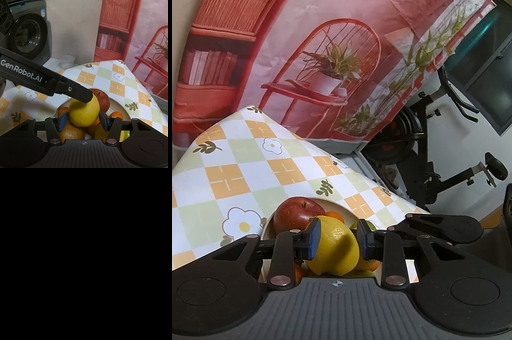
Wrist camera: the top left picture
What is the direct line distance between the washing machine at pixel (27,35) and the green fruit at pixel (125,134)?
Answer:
1185 millimetres
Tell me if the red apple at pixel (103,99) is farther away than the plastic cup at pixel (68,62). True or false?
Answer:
false
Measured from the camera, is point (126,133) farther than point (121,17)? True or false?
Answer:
false
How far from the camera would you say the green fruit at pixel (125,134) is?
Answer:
147 millimetres
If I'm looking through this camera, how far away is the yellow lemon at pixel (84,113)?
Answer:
122 millimetres
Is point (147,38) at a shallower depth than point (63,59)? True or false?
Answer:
true
